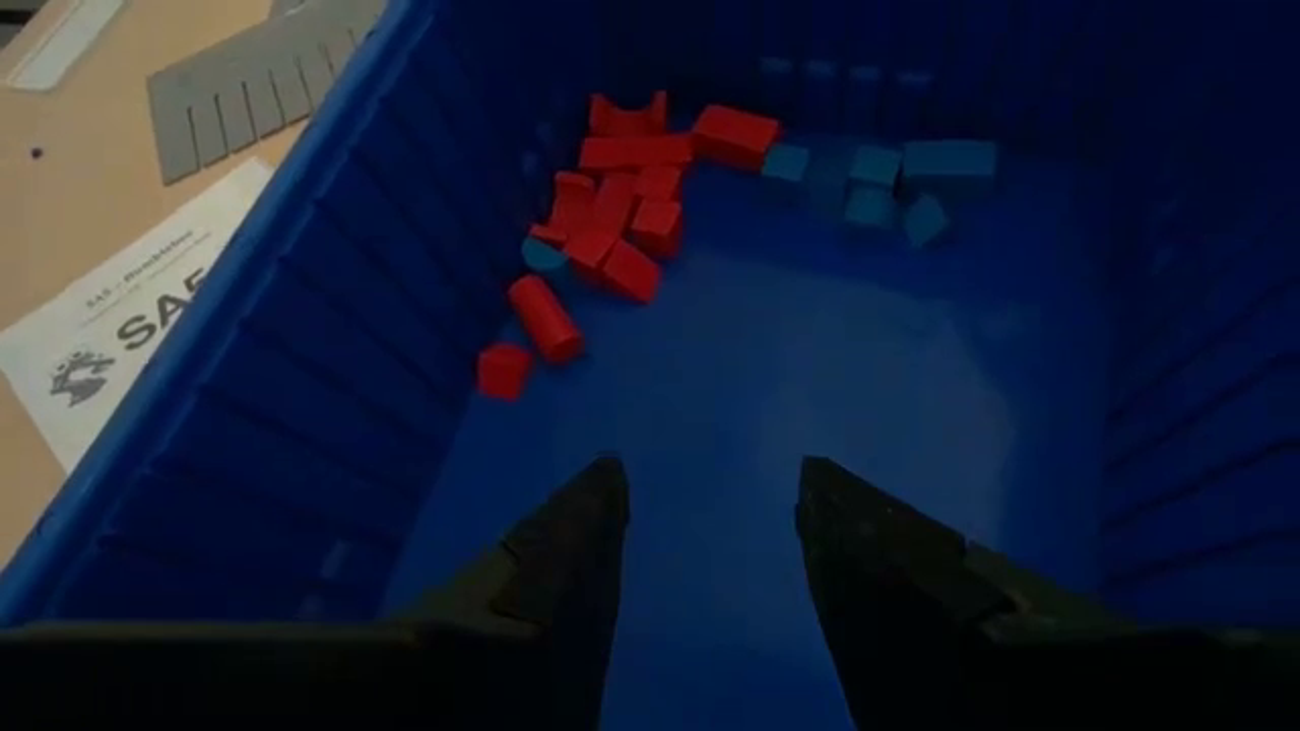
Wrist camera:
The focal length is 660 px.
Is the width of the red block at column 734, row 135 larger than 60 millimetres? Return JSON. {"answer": false}
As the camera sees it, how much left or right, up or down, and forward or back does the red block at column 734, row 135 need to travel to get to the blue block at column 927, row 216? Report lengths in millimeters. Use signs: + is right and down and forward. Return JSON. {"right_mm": 127, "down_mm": 68, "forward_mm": -37}
